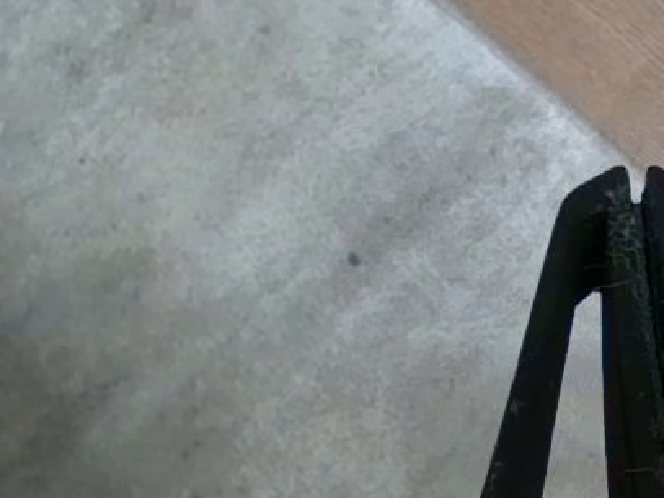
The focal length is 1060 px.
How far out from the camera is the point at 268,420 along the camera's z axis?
0.754 meters

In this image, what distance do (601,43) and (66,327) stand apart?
0.446 metres

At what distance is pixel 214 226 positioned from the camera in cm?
80.9

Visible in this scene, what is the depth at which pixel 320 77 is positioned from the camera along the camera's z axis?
0.831 meters

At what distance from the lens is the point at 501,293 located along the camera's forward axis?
0.746m

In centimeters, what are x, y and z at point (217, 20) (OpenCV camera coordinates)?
(-8.5, -17.7, 86.7)

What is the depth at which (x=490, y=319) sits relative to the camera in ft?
2.434

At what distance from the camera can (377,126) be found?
0.808m

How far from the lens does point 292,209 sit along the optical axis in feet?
2.626

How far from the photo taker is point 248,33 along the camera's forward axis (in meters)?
0.857

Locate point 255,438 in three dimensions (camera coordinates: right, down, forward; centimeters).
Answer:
(-5.0, 13.1, 75.2)

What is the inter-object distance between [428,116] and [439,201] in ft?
0.227

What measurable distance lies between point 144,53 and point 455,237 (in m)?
0.290

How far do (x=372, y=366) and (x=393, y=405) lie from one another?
0.104 feet

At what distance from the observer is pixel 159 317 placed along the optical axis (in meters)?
0.795

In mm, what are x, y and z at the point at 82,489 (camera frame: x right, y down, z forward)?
(-165, 165, 768)
